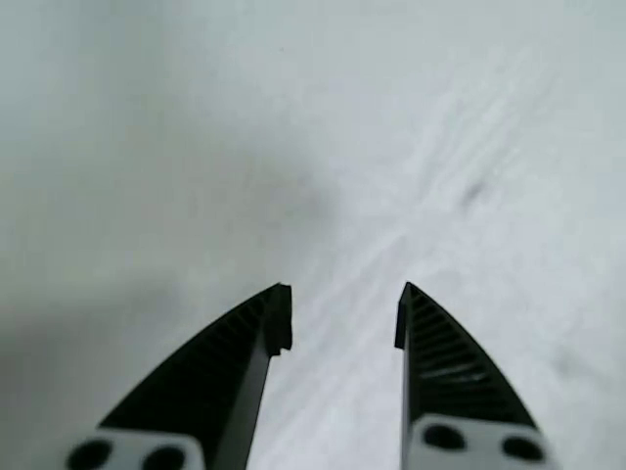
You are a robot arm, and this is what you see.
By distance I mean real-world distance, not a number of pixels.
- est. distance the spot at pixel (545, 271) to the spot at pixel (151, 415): 15 cm
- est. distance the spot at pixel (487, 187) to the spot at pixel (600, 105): 6 cm
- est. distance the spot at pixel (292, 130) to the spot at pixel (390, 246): 6 cm
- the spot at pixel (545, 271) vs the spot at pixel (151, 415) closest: The spot at pixel (151, 415)
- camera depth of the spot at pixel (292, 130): 17 cm
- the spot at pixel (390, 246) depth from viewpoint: 17 cm
